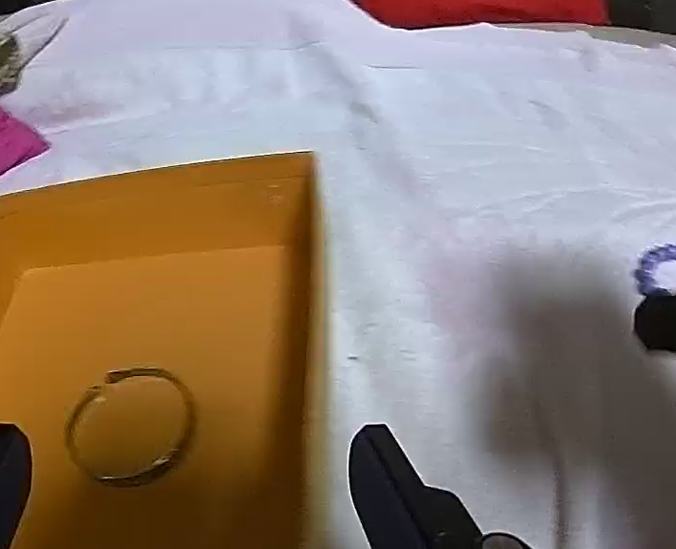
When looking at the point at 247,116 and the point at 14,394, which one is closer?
the point at 14,394

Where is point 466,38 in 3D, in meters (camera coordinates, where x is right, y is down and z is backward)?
(0.159, -0.265, -0.628)

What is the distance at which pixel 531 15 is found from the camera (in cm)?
77.0

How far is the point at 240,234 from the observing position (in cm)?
32.2

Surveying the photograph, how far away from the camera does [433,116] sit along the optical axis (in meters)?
0.473

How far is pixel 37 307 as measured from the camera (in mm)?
312

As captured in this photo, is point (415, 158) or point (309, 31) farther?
point (309, 31)

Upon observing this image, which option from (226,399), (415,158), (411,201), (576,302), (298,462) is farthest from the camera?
(415,158)

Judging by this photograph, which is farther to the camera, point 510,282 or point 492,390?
point 510,282

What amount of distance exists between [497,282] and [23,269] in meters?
0.283

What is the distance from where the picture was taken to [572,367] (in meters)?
0.270

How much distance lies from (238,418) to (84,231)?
155mm

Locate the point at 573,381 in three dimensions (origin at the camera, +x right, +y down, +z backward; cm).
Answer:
(11.6, 4.9, -26.4)

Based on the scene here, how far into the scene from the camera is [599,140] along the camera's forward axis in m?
0.429

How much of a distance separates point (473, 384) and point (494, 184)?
16.6cm

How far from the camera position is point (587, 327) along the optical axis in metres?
0.287

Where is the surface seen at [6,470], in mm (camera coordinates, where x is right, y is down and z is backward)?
(-57, 36, -88)

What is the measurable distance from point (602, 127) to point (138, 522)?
0.440m

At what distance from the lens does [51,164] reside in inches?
19.34

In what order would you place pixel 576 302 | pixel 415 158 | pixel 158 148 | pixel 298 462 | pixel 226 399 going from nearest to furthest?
pixel 298 462, pixel 226 399, pixel 576 302, pixel 415 158, pixel 158 148

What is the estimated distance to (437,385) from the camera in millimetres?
272

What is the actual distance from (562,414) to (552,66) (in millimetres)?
422

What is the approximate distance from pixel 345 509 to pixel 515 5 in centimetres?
77.0
